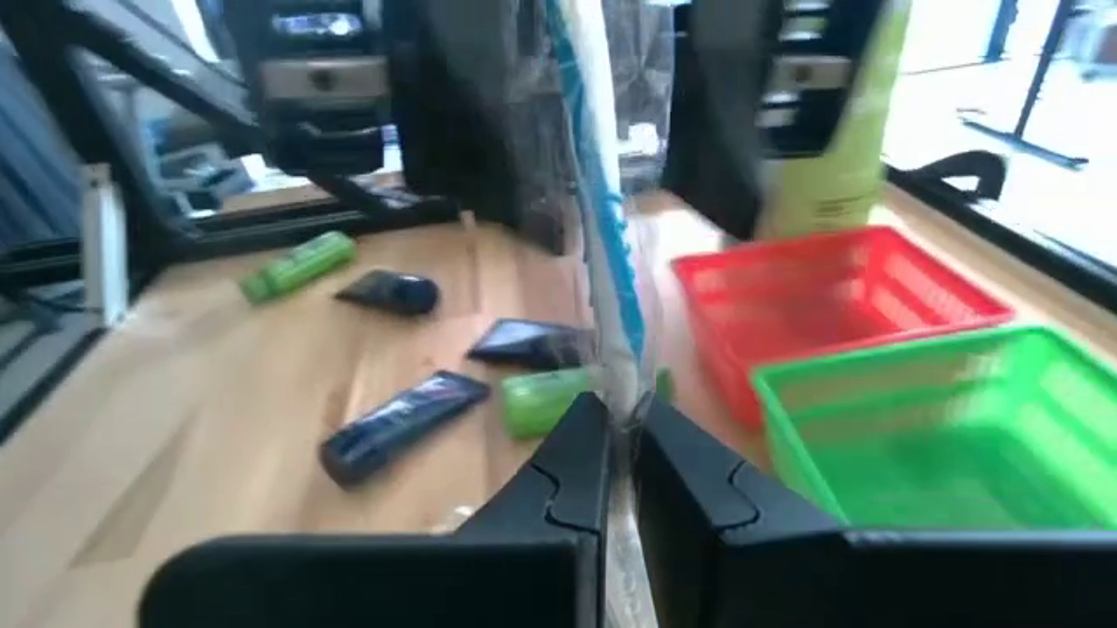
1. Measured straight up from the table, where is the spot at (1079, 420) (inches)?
1.2
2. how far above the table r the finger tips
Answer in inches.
6.3
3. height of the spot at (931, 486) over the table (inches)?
0.0
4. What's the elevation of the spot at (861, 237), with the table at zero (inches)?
2.0
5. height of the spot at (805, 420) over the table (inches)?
0.9
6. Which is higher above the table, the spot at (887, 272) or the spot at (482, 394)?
spot at (887, 272)
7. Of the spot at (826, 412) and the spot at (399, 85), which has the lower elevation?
spot at (826, 412)
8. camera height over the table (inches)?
9.3
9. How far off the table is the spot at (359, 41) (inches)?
8.5
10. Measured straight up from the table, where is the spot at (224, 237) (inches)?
0.8
